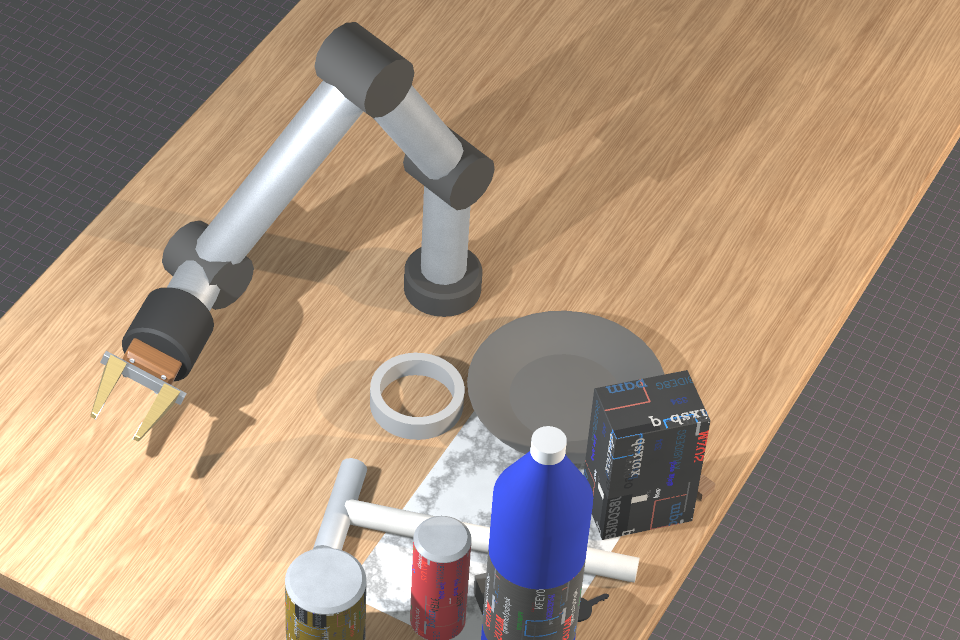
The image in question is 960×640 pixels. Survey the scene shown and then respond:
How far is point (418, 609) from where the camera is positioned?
232.1 centimetres

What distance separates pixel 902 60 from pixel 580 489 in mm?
985

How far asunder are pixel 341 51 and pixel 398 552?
0.493 m

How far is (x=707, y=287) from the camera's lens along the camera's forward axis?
2.672 metres

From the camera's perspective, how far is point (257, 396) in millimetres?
2542

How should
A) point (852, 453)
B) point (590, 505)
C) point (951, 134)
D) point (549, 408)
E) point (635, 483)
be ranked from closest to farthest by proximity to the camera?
point (590, 505), point (635, 483), point (549, 408), point (951, 134), point (852, 453)

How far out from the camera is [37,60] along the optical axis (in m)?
4.037

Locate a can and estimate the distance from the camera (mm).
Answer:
(325, 596), 2246 mm

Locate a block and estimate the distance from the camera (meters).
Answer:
(705, 487), 2.476 meters

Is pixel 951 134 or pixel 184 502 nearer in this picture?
pixel 184 502

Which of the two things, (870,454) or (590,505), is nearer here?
(590,505)

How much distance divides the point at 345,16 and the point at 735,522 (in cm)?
98.2

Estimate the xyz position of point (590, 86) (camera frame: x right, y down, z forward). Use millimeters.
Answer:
(127, -269, 2875)

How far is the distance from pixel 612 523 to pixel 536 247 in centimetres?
39.7

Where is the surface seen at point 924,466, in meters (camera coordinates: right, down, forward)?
(0.635, 0.209, 3.558)

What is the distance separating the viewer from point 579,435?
8.273 feet

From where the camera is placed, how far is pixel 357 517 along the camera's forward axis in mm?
2420

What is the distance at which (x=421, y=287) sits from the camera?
260.6cm

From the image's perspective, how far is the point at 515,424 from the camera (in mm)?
2523
